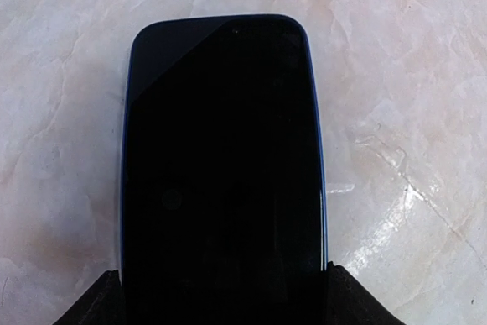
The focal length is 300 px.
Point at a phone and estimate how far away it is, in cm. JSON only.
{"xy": [225, 242], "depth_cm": 9.7}
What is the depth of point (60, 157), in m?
0.116
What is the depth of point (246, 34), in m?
0.113
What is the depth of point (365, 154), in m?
0.106
